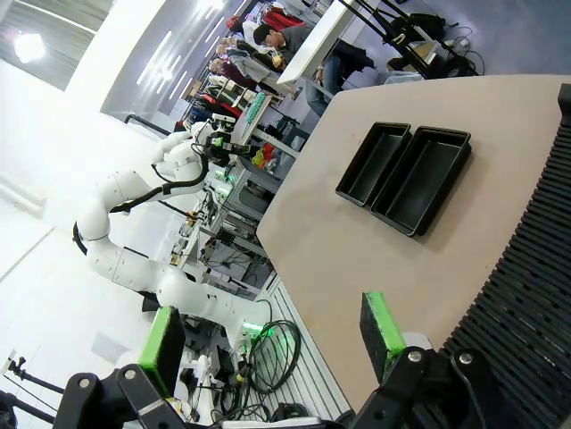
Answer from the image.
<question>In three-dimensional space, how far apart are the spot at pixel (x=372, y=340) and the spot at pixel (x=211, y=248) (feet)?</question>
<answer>11.1 ft.</answer>
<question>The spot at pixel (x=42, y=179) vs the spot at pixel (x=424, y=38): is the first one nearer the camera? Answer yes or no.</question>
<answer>No.</answer>
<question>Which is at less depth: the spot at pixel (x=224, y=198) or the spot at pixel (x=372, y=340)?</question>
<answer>The spot at pixel (x=372, y=340).</answer>
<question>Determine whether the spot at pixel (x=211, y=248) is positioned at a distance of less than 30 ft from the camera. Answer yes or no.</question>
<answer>Yes.</answer>
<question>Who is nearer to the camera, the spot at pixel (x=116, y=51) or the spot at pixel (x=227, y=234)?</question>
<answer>The spot at pixel (x=227, y=234).</answer>
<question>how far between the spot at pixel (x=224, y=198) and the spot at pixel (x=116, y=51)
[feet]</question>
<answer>9.5 ft.</answer>
